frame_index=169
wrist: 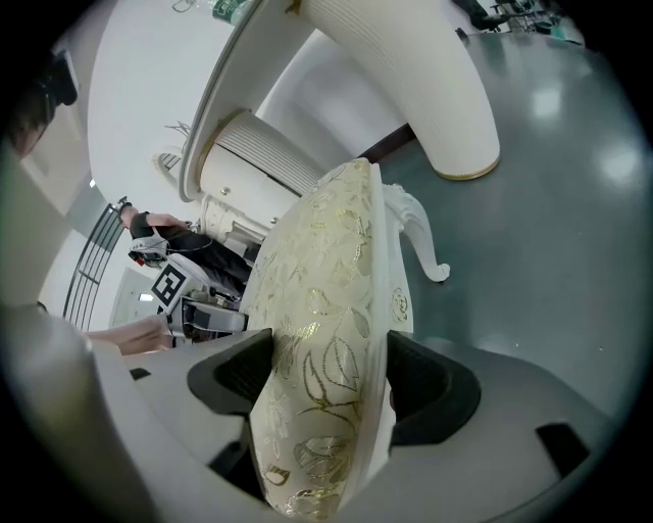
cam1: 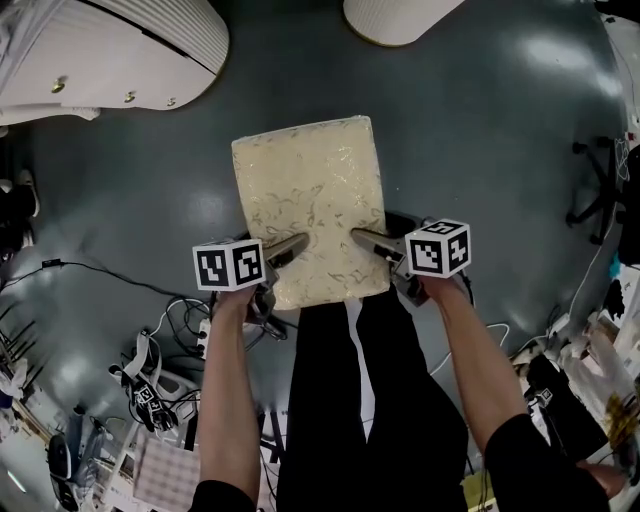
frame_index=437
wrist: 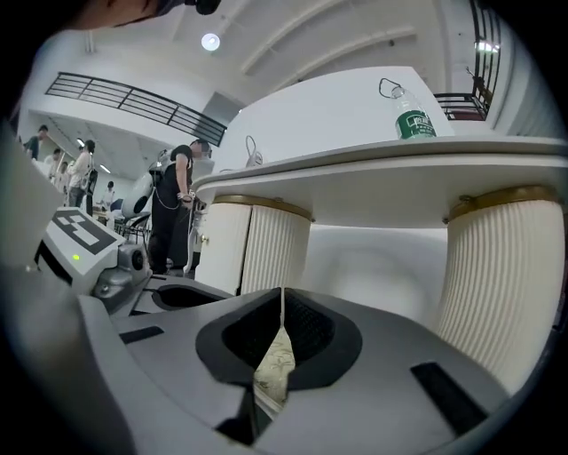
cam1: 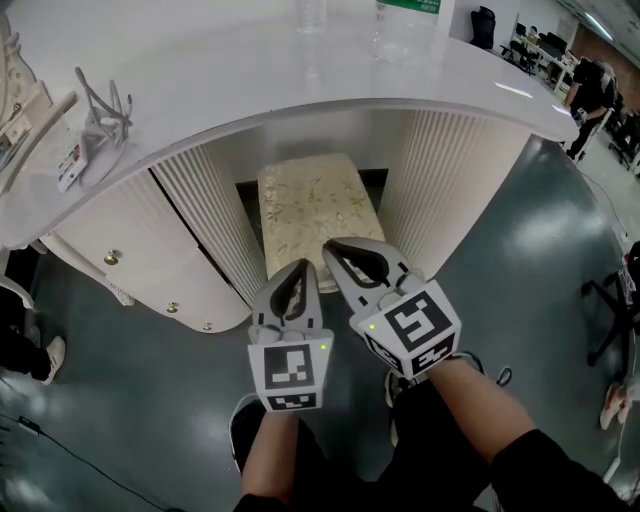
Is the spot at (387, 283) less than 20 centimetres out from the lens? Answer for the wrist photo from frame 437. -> no
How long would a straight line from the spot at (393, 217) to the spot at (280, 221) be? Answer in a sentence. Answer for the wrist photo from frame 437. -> My estimate is 32.4 centimetres.
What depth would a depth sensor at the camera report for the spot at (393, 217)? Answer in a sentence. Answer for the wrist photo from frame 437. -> It's roughly 32.0 centimetres from the lens.
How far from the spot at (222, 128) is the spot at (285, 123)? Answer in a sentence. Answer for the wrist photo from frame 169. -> It comes to 46.7 centimetres.
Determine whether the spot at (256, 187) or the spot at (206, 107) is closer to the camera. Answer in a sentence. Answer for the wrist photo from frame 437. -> The spot at (256, 187) is the nearer one.
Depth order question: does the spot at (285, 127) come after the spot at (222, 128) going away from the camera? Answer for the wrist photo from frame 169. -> yes
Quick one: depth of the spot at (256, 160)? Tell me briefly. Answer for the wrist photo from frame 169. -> 45.3 centimetres.
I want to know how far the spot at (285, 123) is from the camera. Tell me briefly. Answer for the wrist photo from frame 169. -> Estimated at 69.3 centimetres.
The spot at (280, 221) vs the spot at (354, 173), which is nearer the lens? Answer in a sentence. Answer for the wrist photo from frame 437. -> Pretty sure it's the spot at (354, 173).
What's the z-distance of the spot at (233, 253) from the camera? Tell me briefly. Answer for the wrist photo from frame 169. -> 121.2 centimetres.
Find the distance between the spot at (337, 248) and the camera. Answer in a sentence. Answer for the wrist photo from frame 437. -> The camera is 65.5 centimetres from the spot at (337, 248).
